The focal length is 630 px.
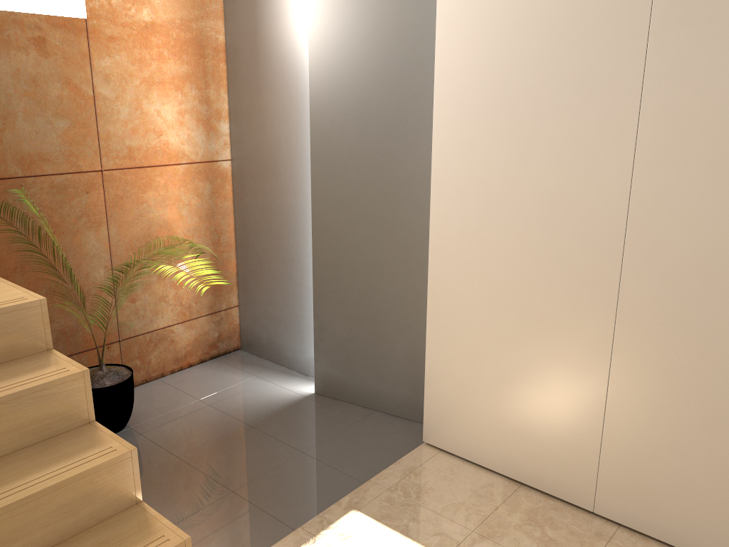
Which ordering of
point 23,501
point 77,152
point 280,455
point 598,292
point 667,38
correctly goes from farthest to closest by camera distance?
point 77,152, point 280,455, point 598,292, point 667,38, point 23,501

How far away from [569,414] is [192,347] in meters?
2.29

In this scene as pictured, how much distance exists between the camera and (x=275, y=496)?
258cm

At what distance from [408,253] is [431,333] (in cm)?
43

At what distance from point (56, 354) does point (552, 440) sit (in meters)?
1.83

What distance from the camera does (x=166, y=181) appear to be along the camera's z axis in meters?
3.47

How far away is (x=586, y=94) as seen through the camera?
83.4 inches

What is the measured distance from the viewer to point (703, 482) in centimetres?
213

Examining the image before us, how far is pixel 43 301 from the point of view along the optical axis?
2077 millimetres

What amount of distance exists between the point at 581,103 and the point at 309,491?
71.8 inches

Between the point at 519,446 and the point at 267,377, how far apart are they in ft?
5.34

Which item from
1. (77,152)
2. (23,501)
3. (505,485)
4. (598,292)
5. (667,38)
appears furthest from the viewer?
(77,152)

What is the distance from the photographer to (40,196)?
2976mm

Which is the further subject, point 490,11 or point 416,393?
point 416,393

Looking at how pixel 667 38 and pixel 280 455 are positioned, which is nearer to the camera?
pixel 667 38

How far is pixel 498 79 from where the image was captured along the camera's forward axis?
232 centimetres

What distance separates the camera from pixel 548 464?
2.50 meters

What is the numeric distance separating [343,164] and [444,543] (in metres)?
1.73

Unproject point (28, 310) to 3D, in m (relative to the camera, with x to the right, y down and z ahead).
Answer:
(-1.09, 0.12, 2.04)

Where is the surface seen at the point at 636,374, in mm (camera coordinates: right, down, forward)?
(949, 354, 2200)

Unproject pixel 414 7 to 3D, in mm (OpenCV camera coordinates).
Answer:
(214, -1135, 2695)

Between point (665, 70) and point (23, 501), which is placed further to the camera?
point (665, 70)

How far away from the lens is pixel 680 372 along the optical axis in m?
2.10
